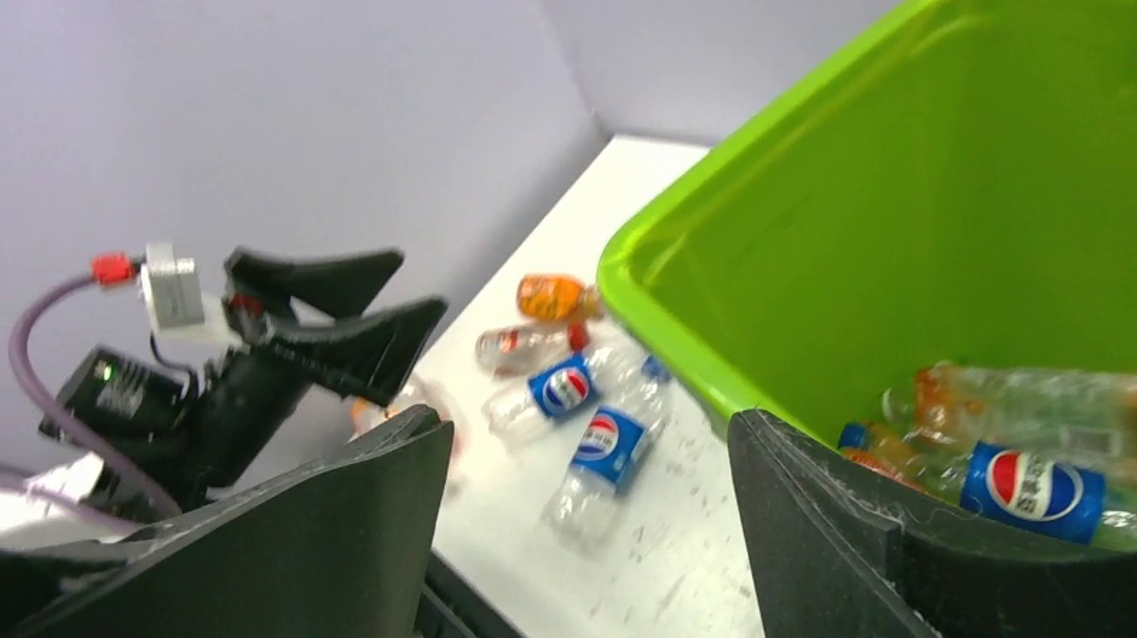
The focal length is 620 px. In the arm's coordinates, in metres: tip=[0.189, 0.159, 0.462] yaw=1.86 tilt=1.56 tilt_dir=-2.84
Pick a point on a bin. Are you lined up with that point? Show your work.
Bin: pixel (949, 207)
Going straight down, the gripper lands: below the picture
Offset right in the picture ~ 0.166 m
Offset up in the picture ~ 0.259 m
Picture right, in the arm's axes = (cos(yaw), sin(yaw)) = (cos(1.86), sin(1.86)) = (-0.285, 0.958)
Picture up, in the arm's axes = (-sin(yaw), cos(yaw)) = (-0.958, -0.285)
Move = offset right * picture right + offset up * picture up = 0.166 * (-0.285, 0.958) + 0.259 * (-0.958, -0.285) = (-0.295, 0.085) m
Goal = tip + move = (0.189, 0.159) + (-0.295, 0.085) = (-0.106, 0.244) m
Distance to move = sqrt((-0.295)**2 + 0.085**2) = 0.307 m
Lined up (within 0.02 m)? 0.307 >= 0.02, so no
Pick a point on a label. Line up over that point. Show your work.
Label: pixel (1029, 492)
Going straight down, the gripper lands: below the picture
Offset right in the picture ~ 0.163 m
Offset up in the picture ~ 0.098 m
Picture right, in the arm's axes = (cos(yaw), sin(yaw)) = (cos(1.86), sin(1.86)) = (-0.285, 0.958)
Picture up, in the arm's axes = (-sin(yaw), cos(yaw)) = (-0.958, -0.285)
Move = offset right * picture right + offset up * picture up = 0.163 * (-0.285, 0.958) + 0.098 * (-0.958, -0.285) = (-0.140, 0.128) m
Goal = tip + move = (0.189, 0.159) + (-0.140, 0.128) = (0.049, 0.287) m
Distance to move = sqrt((-0.140)**2 + 0.128**2) = 0.190 m
Lined up before the move (within 0.02 m)? 0.190 >= 0.02, so no
